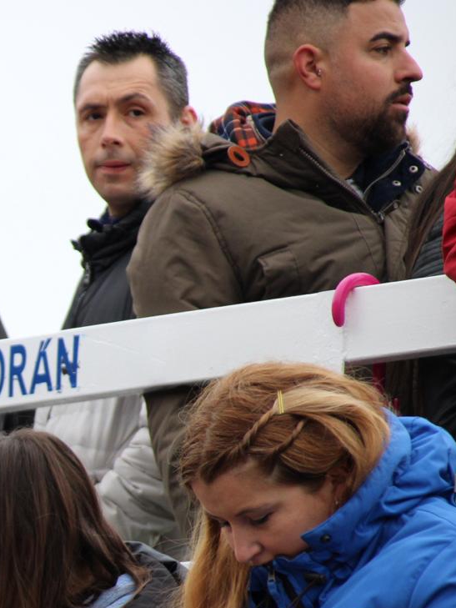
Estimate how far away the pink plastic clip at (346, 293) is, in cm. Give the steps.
Edge pixels: (374, 276), (333, 324)
Real size ≈ 13.6 cm
Size in the image = √((374 − 333)² + (324 − 276)²) = 63 px
Focal length ≈ 3540 px
Depth = focal length × real size / size in the image = 3540 × 13.6 / 63 = 764.2 cm
